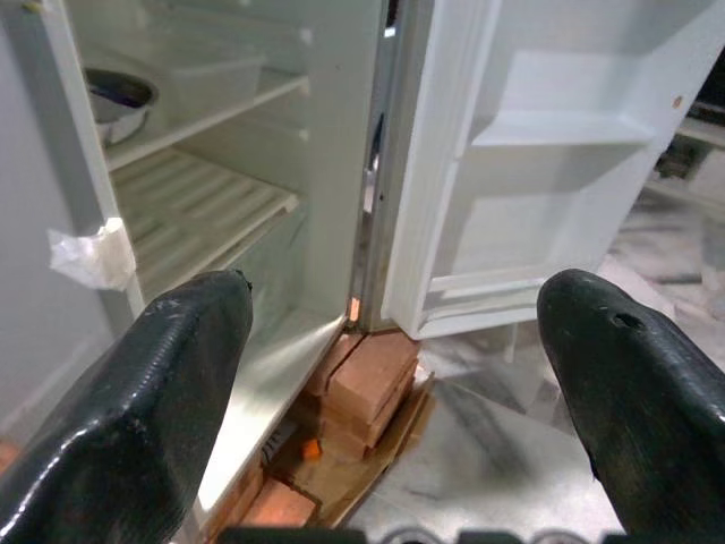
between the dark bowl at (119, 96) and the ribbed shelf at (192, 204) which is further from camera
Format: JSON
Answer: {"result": "ribbed shelf"}
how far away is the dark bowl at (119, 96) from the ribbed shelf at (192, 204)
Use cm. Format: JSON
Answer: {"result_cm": 24.0}
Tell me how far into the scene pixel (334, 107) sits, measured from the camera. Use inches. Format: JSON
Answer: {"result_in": 24.5}
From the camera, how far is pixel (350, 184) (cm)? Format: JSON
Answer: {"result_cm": 68.4}
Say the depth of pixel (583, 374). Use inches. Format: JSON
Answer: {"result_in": 3.3}
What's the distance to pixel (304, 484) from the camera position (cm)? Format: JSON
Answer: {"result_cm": 85.2}
